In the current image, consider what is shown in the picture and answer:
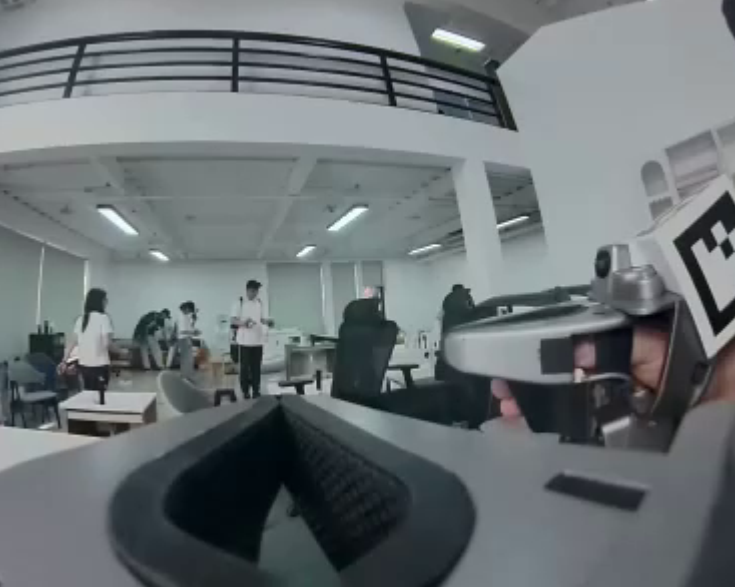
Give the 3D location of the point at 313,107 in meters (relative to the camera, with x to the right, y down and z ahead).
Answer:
(-0.347, -1.416, 2.015)

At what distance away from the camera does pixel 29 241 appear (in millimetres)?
2496

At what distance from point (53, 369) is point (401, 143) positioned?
4.566 meters

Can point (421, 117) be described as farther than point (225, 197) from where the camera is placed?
No

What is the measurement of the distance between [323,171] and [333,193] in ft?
2.072

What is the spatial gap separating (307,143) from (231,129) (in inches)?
22.44

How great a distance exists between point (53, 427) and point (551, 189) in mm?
5706

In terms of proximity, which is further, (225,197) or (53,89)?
(225,197)

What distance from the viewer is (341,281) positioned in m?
6.561

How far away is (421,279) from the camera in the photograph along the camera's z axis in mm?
6965

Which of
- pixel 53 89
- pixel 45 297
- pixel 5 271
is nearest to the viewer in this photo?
pixel 53 89

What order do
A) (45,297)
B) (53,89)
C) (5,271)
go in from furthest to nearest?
(45,297) > (5,271) > (53,89)

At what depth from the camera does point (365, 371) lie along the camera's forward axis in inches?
73.30

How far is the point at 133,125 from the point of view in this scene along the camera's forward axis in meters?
1.453

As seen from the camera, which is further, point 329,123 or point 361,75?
point 361,75

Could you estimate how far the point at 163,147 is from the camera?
5.320 ft

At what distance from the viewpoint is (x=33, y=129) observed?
1097 millimetres

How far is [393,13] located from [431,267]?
16.796 ft

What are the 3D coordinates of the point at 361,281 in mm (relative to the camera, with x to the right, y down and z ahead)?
(-120, -249, 6522)

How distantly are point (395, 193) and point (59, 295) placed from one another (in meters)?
5.615

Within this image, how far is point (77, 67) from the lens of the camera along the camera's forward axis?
1.308 metres

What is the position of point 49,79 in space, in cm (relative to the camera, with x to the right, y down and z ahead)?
(-268.4, -186.0, 124.5)

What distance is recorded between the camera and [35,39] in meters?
1.092
